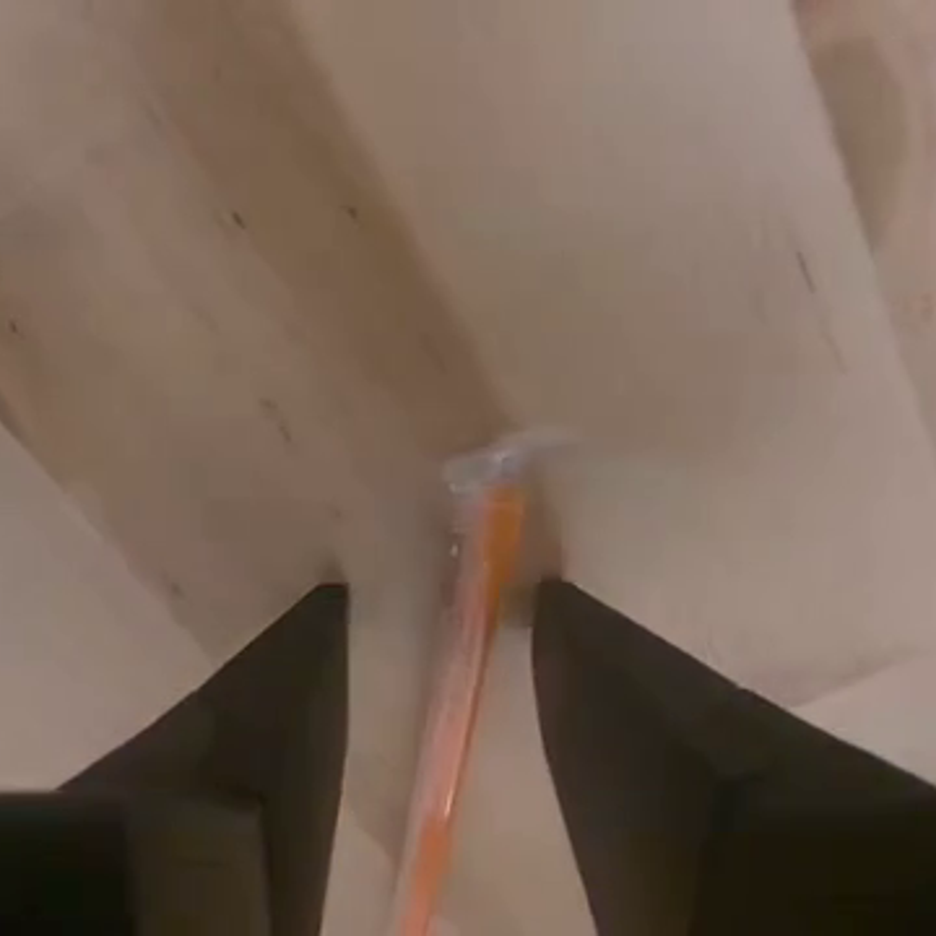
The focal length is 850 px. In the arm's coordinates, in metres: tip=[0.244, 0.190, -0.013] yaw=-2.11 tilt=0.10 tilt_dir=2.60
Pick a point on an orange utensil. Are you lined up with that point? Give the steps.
Orange utensil: at (458, 661)
Where the gripper would land: (447, 612)
Gap right in the picture ≈ 0.002 m
Gap up in the picture ≈ -0.008 m
Picture right, in the arm's axes = (cos(yaw), sin(yaw)) = (cos(-2.11), sin(-2.11)) = (-0.513, -0.858)
Picture up, in the arm's axes = (-sin(yaw), cos(yaw)) = (0.858, -0.513)
Move = gap right × picture right + gap up × picture up = 0.002 × (-0.513, -0.858) + (-0.008) × (0.858, -0.513) = (-0.008, 0.002) m
Goal = tip + move = (0.244, 0.190) + (-0.008, 0.002) = (0.236, 0.192) m
Distance to move = √((-0.008)² + 0.002²) = 0.008 m
Lined up (within 0.02 m)? 0.008 < 0.02, so yes
